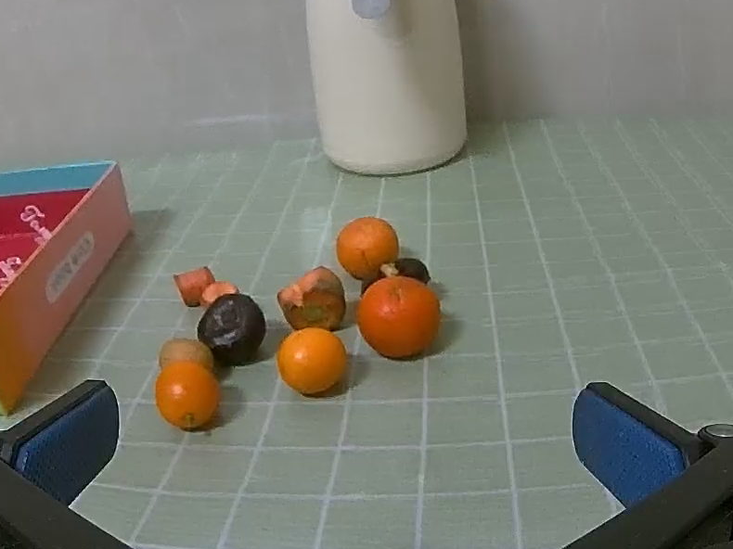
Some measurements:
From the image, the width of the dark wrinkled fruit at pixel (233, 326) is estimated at 1.4 inches.
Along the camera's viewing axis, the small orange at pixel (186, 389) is 12.2 inches out.
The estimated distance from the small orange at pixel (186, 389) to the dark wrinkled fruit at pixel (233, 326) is 2.1 inches.
